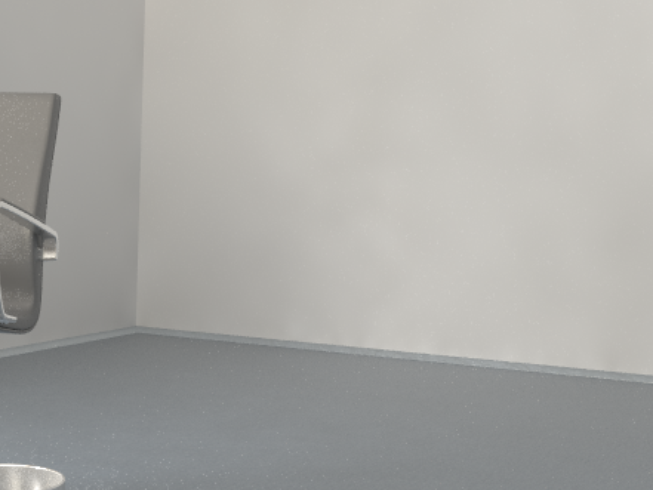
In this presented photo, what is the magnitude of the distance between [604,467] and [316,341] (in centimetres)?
254

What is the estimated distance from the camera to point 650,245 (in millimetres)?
5755

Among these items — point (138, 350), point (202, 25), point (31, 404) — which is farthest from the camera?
point (202, 25)

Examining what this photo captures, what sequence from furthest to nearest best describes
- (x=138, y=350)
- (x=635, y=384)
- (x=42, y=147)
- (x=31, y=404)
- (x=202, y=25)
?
(x=202, y=25), (x=138, y=350), (x=635, y=384), (x=31, y=404), (x=42, y=147)

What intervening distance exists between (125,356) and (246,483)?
242 cm

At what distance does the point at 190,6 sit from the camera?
6.63 meters

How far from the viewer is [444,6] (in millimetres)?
6087

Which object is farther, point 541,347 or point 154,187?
point 154,187

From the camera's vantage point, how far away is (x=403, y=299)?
6.23 m

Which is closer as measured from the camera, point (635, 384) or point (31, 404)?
point (31, 404)

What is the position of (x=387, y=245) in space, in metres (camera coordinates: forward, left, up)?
(6.25, -0.29, 0.00)

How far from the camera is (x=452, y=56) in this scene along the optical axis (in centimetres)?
608

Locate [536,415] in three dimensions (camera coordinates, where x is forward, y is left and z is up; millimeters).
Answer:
(4874, -767, -621)

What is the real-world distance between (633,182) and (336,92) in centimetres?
147

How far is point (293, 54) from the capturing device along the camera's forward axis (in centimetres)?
641

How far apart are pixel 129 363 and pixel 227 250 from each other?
41.4 inches

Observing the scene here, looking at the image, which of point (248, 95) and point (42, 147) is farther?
point (248, 95)

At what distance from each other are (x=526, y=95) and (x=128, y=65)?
6.69 ft

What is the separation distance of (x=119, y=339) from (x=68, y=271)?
18.4 inches

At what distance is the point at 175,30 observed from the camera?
6671mm

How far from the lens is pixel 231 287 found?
6592mm

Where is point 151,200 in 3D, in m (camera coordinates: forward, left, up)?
(6.76, 0.91, 0.23)

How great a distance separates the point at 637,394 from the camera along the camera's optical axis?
544 cm
